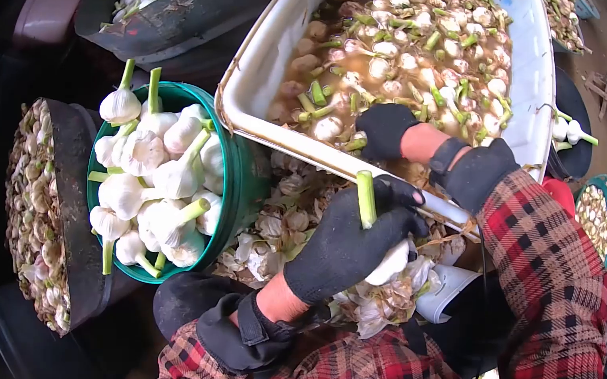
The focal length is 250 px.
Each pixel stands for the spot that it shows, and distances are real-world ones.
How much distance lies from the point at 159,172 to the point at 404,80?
0.429 m

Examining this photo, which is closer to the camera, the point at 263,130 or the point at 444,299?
the point at 263,130

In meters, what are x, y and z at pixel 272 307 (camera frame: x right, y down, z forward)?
(-0.027, 0.095, 0.181)

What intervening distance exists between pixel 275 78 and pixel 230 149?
0.171m

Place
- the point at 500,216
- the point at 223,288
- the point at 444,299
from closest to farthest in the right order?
the point at 500,216, the point at 223,288, the point at 444,299

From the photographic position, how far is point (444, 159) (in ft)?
0.776

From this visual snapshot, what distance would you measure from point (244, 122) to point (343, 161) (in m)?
0.131

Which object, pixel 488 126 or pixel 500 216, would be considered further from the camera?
pixel 488 126

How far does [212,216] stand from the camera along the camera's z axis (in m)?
0.299

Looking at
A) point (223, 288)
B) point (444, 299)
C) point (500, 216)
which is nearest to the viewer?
point (500, 216)

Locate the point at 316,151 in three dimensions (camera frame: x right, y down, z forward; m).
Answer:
(0.015, -0.044, 0.283)

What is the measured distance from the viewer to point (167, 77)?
0.538 meters

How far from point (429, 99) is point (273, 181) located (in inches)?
15.57

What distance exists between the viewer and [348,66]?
41.7 cm

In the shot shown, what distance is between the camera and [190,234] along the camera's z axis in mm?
298

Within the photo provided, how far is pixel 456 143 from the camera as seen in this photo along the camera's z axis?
240 millimetres

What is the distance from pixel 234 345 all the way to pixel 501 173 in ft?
0.973

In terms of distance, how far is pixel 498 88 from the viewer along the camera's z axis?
37.1 cm

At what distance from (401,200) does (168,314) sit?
277 mm

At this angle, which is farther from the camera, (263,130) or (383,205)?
(263,130)

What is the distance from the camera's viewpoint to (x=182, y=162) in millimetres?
267

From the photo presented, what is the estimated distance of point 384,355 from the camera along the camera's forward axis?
21.2 cm

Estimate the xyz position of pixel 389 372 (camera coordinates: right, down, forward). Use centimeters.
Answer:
(8.3, 18.2, 18.1)
